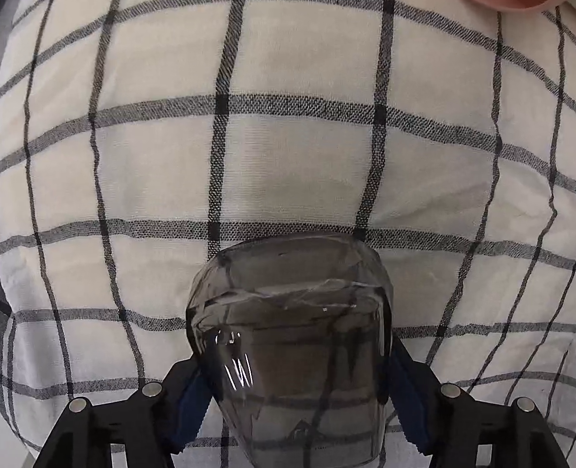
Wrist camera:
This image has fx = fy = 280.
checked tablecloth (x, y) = (x=295, y=161)
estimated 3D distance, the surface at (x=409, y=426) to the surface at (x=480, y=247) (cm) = 7.9
